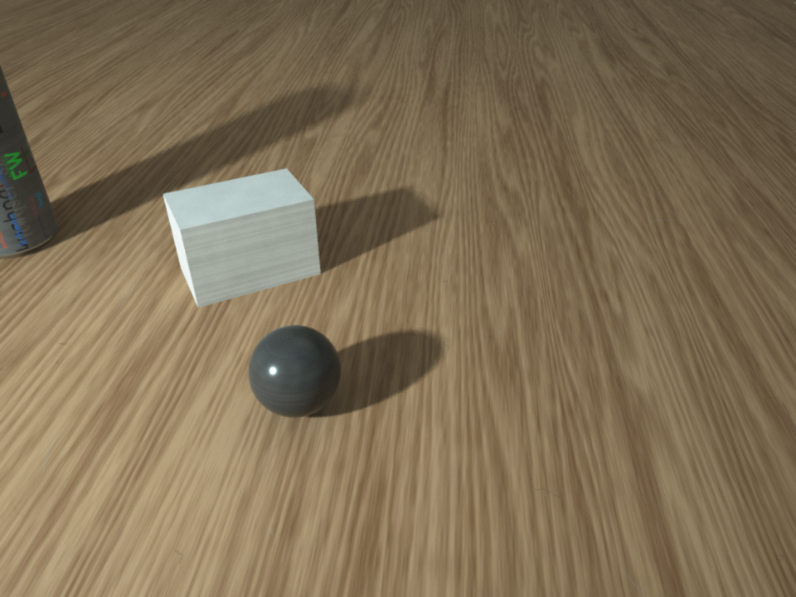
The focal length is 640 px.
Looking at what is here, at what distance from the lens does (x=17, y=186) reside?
1.212 feet

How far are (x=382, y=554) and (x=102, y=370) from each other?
0.551 ft

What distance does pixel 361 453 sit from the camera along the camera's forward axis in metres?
0.264

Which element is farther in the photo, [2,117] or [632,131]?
[632,131]

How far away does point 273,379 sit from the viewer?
257mm

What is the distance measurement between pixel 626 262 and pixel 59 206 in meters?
0.380

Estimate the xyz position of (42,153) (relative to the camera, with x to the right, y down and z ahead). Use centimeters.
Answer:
(-28.8, -11.7, 51.6)

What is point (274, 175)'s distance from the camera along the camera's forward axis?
369 millimetres

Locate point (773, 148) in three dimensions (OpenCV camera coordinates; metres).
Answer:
(0.306, -0.122, 0.519)

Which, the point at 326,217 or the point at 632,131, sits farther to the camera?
the point at 632,131

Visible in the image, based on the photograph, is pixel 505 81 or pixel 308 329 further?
pixel 505 81

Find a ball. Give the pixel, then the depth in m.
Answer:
(294,371), 0.256 m

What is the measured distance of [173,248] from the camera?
0.397 m

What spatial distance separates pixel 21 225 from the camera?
379mm

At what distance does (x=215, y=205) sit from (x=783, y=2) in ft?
3.339

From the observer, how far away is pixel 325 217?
0.428 meters

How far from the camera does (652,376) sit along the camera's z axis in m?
0.301

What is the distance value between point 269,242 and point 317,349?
104 millimetres
